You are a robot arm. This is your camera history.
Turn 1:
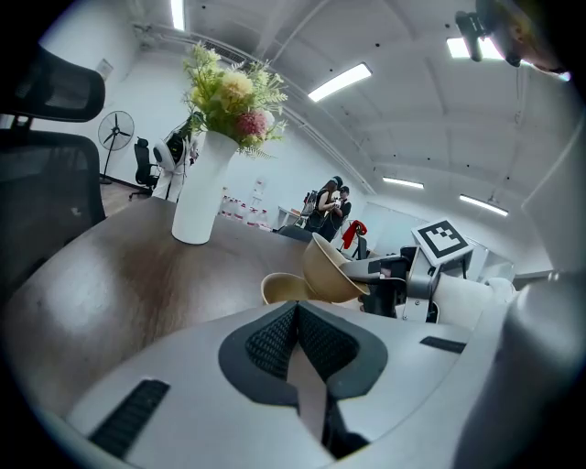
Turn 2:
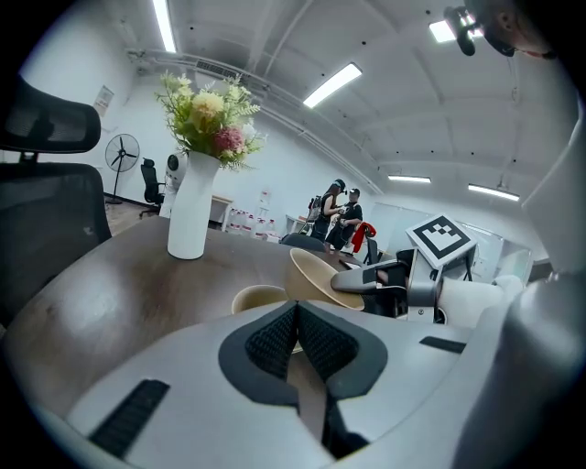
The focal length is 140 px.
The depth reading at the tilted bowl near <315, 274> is twenty-two centimetres.
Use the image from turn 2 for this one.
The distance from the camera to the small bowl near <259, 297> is twenty centimetres.
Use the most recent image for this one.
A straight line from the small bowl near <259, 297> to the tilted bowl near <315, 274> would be ten centimetres long.
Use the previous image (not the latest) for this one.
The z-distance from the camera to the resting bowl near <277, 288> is twenty-two centimetres.
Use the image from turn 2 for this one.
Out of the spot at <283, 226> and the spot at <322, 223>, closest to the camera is the spot at <322, 223>.
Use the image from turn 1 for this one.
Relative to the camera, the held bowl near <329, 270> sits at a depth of fifteen centimetres.
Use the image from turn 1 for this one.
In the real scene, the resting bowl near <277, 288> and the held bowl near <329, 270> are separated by ten centimetres, point to point.
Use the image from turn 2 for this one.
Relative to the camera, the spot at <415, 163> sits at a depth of two hundred eighty centimetres.
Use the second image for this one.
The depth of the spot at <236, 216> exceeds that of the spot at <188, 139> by two hundred fifty-four centimetres.
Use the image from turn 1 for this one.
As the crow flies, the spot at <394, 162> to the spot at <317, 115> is two hundred sixty-one centimetres.
